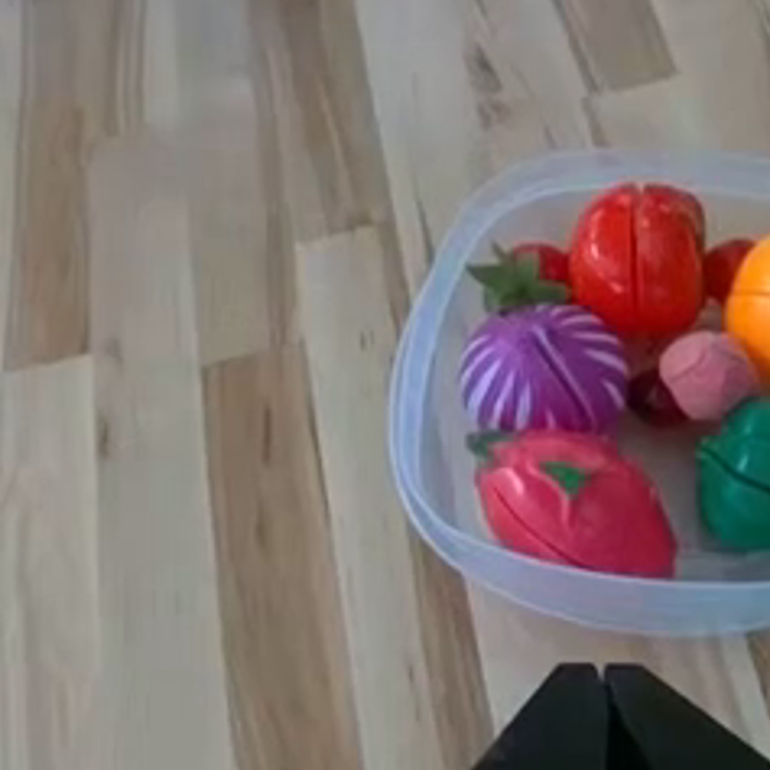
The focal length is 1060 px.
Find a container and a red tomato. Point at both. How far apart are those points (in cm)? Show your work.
Container: pixel (742, 592), depth ≈ 33.4 cm
Red tomato: pixel (638, 222), depth ≈ 35.5 cm
Offset in the image plane ≈ 12.7 cm
Depth offset = 35.5 − 33.4 = 2.1 cm
Total distance = √(offset in the image plane² + depth offset²) = √(12.7² + 2.1²) = 12.9 cm
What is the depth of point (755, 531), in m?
0.329
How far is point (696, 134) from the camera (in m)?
0.435
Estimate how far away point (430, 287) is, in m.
0.418
